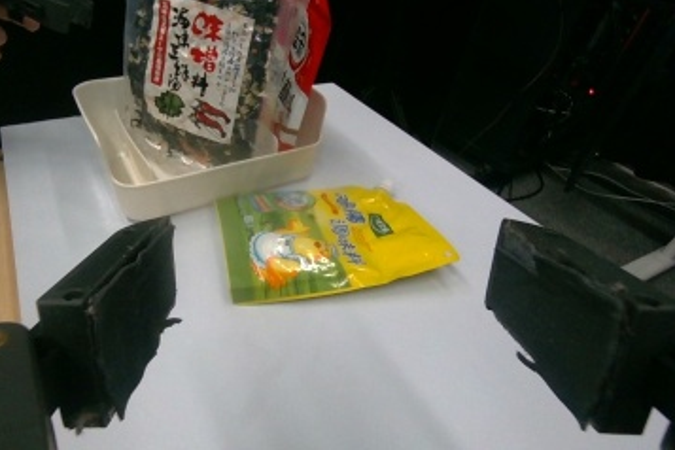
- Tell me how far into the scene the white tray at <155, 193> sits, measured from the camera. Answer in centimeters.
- 37.4 centimeters
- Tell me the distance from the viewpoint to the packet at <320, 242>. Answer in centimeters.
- 36.6 centimeters
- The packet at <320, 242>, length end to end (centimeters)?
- 19.7 centimeters
